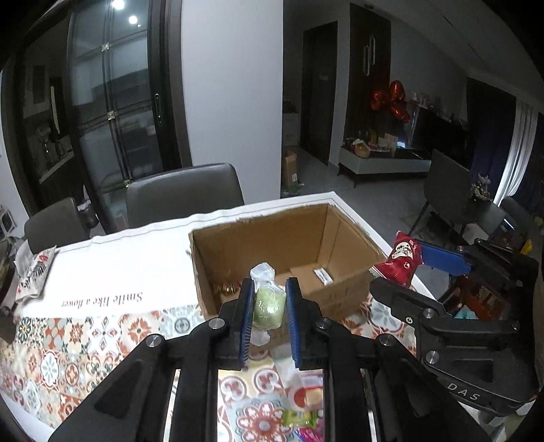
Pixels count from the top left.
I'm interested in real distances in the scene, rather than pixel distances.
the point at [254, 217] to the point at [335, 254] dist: 6.5 inches
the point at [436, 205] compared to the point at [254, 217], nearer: the point at [254, 217]
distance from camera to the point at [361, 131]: 86.8 inches
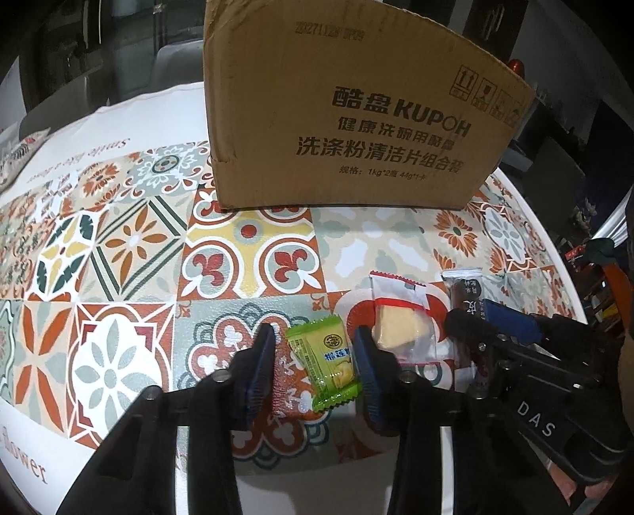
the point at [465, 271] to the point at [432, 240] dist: 1.5 inches
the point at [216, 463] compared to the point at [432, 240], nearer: the point at [216, 463]
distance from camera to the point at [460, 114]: 4.6 inches
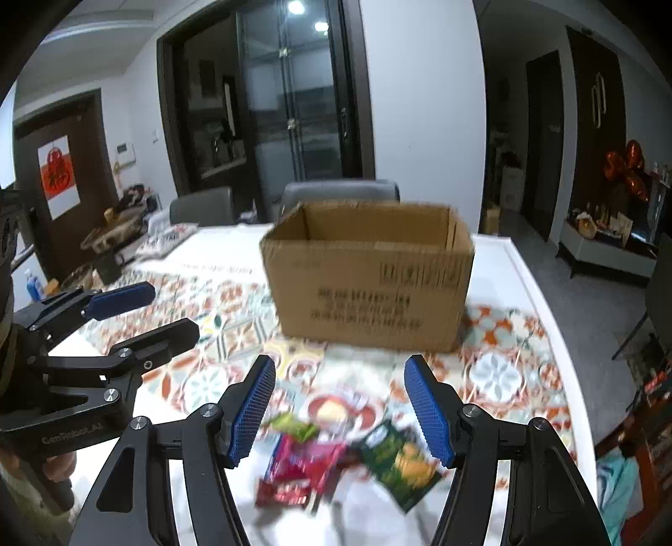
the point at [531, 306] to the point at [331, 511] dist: 16.9 inches
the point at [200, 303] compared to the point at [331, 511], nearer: the point at [331, 511]
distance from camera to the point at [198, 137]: 87.1 inches
